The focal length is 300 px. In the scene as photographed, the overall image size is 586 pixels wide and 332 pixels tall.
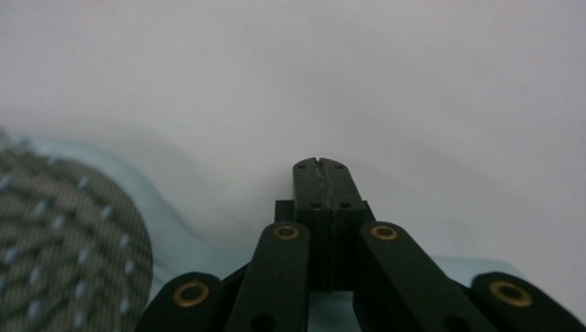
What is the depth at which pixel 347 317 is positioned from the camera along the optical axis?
9.0cm

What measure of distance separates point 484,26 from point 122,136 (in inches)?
7.09

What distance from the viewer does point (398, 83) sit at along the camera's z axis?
13.7cm

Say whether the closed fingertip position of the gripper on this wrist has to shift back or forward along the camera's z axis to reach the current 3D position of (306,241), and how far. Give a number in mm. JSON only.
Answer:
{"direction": "back", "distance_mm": 46}

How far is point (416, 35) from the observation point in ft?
0.481

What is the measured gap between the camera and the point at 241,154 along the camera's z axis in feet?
0.383

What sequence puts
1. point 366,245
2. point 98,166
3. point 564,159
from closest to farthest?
point 366,245 → point 98,166 → point 564,159

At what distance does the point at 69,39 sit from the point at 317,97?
10.2 centimetres

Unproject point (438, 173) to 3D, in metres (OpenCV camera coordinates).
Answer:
(0.062, 0.003, 0.127)

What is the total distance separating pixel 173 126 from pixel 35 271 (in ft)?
0.200

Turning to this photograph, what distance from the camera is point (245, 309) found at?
0.160 feet

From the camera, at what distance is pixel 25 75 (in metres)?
0.112

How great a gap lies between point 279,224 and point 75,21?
12.3 centimetres

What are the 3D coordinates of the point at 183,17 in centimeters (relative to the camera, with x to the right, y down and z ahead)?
(-4.8, -6.4, 13.0)

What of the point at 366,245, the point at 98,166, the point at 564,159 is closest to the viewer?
the point at 366,245

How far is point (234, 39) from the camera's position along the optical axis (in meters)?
0.131

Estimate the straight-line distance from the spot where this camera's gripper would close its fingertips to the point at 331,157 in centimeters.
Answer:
1.6

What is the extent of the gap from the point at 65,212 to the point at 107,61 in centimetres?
6.6

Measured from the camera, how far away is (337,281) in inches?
3.07

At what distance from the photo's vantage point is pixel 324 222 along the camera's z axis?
0.075m

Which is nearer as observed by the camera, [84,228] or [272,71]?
[84,228]

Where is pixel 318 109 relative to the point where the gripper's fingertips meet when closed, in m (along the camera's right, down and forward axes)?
(0.002, -0.030, 0.015)

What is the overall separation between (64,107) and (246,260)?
0.089 m

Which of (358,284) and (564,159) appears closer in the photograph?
(358,284)

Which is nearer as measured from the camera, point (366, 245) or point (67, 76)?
point (366, 245)

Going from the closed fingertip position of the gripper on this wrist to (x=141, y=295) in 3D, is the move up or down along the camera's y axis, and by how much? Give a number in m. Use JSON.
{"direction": "down", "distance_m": 0.029}

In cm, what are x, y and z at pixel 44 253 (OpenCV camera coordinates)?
(-6.6, 2.3, 7.9)
